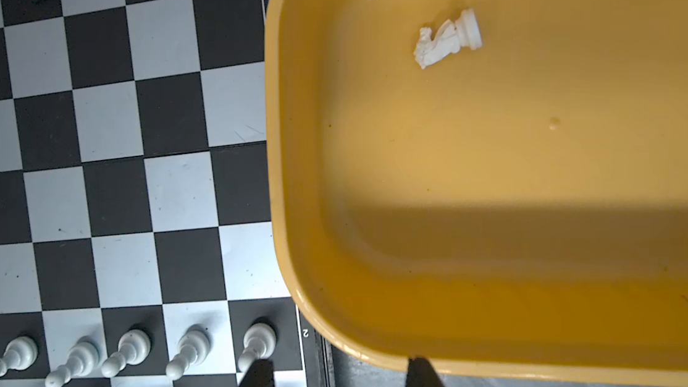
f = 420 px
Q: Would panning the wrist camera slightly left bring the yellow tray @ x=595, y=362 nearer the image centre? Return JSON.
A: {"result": "no"}
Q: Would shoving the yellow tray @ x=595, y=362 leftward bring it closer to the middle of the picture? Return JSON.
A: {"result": "yes"}
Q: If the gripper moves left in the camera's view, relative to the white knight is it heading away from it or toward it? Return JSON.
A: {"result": "away from it"}
